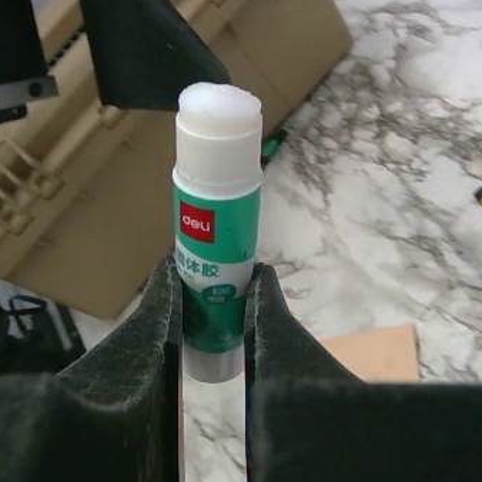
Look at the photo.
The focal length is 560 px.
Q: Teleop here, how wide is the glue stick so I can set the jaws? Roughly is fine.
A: 2 cm
